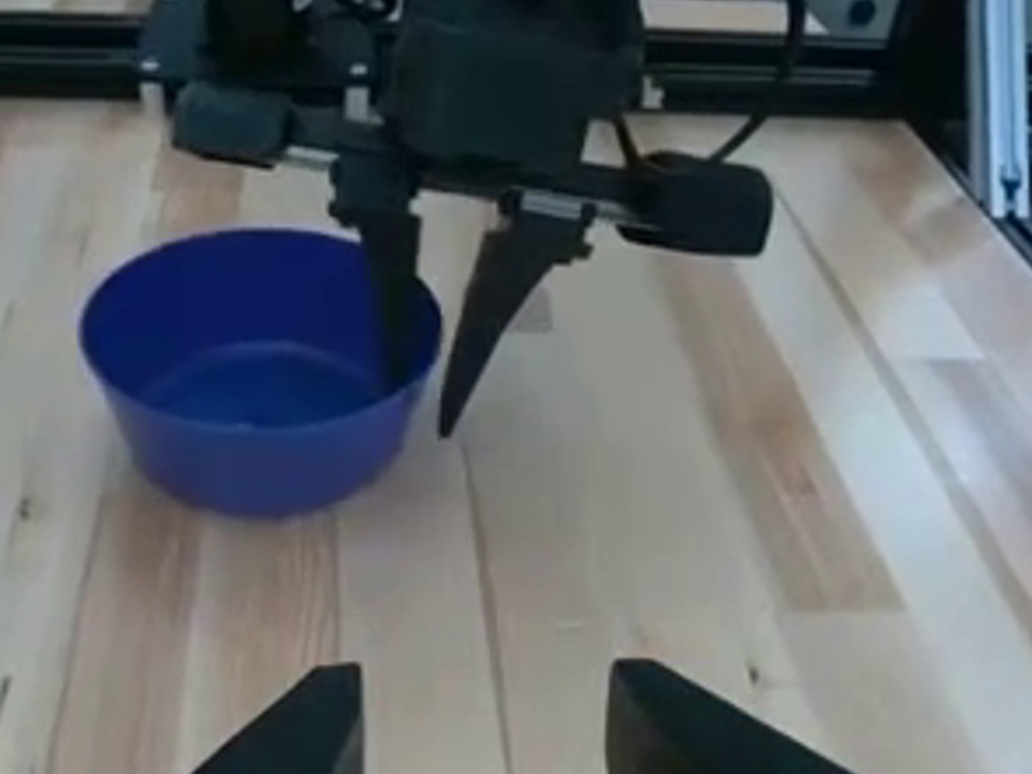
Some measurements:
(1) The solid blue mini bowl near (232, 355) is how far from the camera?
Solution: The solid blue mini bowl near (232, 355) sits about 43.1 centimetres away.
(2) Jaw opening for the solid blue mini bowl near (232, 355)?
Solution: roughly 11.3 centimetres
